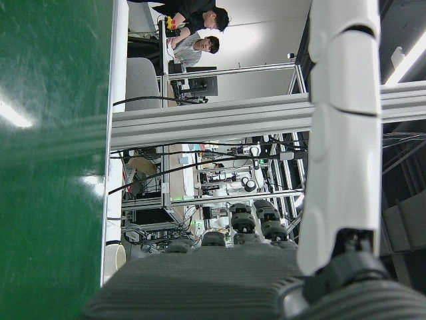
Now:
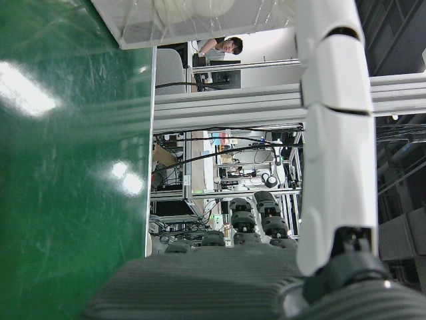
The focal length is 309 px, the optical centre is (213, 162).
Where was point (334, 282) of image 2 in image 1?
on the gripper
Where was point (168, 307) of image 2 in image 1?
on the gripper
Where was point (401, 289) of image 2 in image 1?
on the gripper
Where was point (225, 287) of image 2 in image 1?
on the gripper
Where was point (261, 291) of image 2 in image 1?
on the gripper
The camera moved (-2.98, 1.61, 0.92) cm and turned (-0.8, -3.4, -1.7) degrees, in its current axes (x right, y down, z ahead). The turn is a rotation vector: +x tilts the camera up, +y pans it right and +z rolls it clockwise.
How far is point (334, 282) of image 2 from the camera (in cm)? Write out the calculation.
In image 1: it moves with the camera, so can't triangulate
Depth ≈ 6.9 cm
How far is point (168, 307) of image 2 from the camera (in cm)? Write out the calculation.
In image 1: it moves with the camera, so can't triangulate
Depth ≈ 8.0 cm
